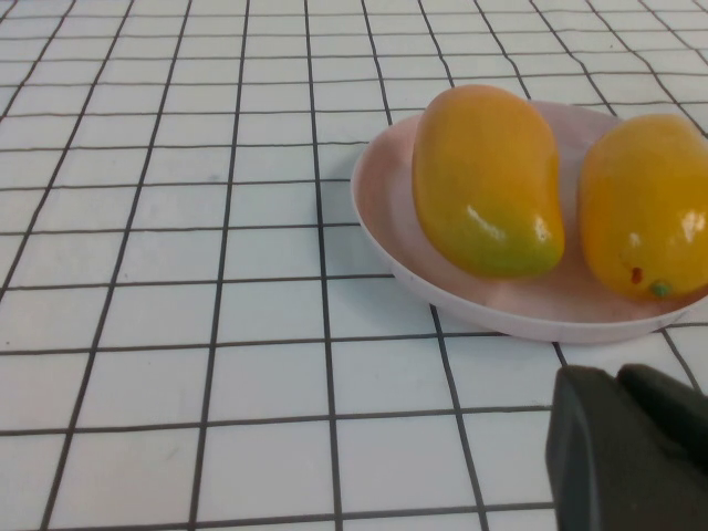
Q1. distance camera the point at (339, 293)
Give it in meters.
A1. The camera is 0.308 m from the point at (339, 293).

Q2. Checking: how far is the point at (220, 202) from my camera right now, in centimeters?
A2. Looks like 35.9 cm.

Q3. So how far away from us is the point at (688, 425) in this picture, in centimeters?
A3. It's roughly 8.8 cm from the lens.

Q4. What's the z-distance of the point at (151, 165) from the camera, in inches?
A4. 15.1 in or so.

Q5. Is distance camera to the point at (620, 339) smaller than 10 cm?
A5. No

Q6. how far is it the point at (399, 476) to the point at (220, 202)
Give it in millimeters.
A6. Best guess: 185 mm.

